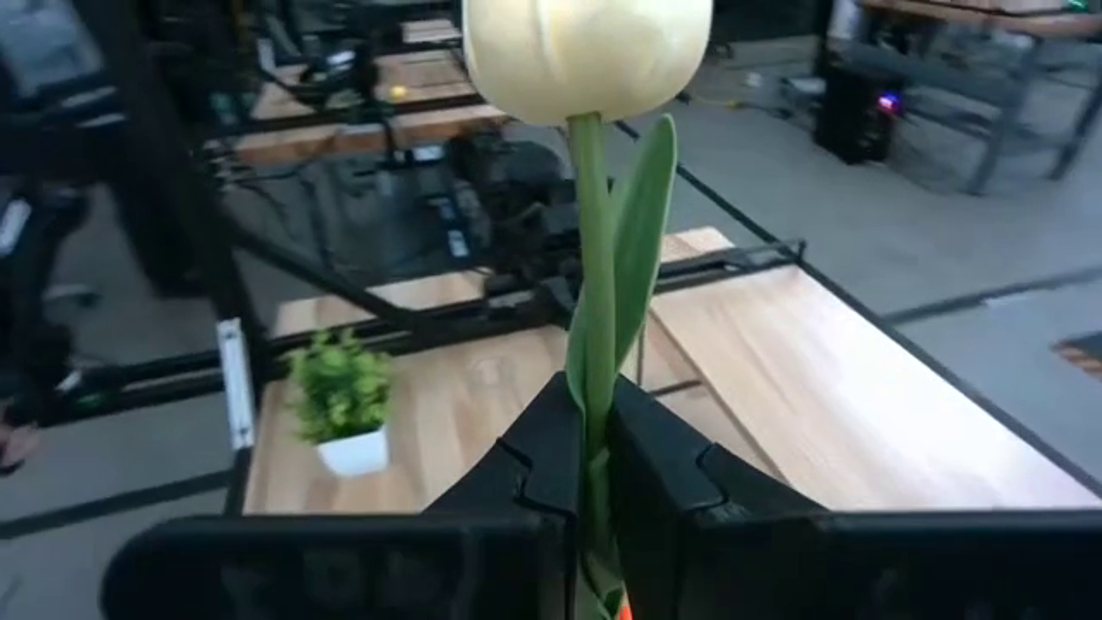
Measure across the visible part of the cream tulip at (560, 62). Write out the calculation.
Actual size ≈ 3.7 cm
Edge pixels: (467, 62), (699, 62)
Size in pixels = 699 - 467 = 232 px
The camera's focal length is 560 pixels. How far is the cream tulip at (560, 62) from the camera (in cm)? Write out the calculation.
Distance from the camera = focal length · actual size / size in pixels = 560 · 3.7 / 232 = 8.9 cm
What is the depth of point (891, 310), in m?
2.17
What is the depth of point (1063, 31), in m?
2.45
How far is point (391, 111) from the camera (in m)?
1.64
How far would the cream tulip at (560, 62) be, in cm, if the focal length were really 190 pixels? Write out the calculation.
Distance from the camera = focal length · actual size / size in pixels = 190 · 3.7 / 232 = 3.0 cm
